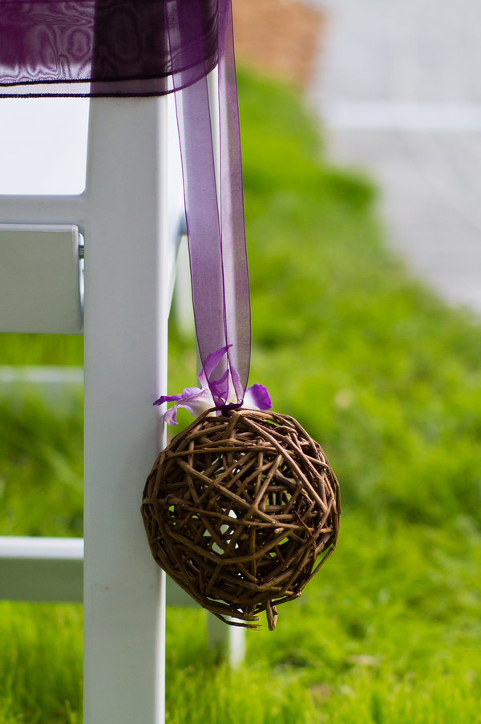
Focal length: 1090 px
the wicker ball near (241, 511) - width	9.2 cm.
